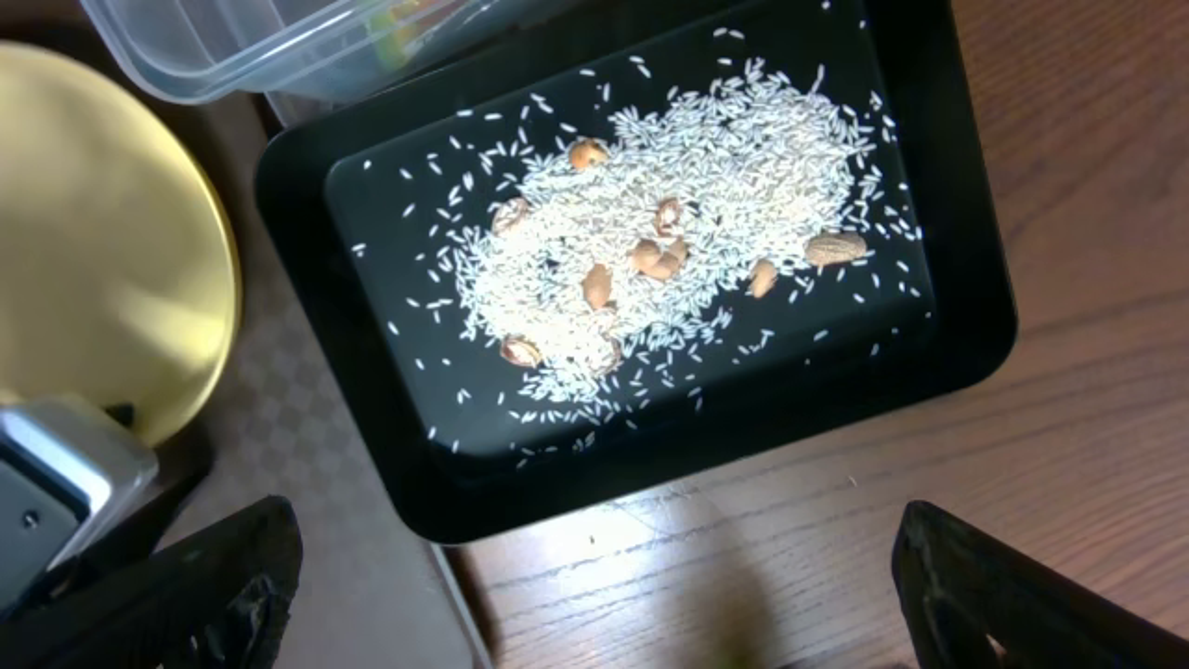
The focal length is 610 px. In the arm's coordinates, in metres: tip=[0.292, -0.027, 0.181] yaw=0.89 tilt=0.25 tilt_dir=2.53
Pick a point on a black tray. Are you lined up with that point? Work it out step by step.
Black tray: pixel (810, 387)
Going straight down, the gripper lands at: (597, 334)
Gap right in the picture ~ 0.101 m
Gap up in the picture ~ -0.025 m
Picture right, in the arm's axes = (cos(yaw), sin(yaw)) = (cos(0.89), sin(0.89)) = (0.629, 0.777)
Picture up, in the arm's axes = (-sin(yaw), cos(yaw)) = (-0.777, 0.629)
Move = gap right * picture right + gap up * picture up = 0.101 * (0.629, 0.777) + (-0.025) * (-0.777, 0.629) = (0.083, 0.063) m
Target = tip + move = (0.292, -0.027) + (0.083, 0.063) = (0.375, 0.036) m
Distance to move = sqrt(0.083**2 + 0.063**2) = 0.104 m
Lined up (within 0.02 m)? 0.104 >= 0.02, so no
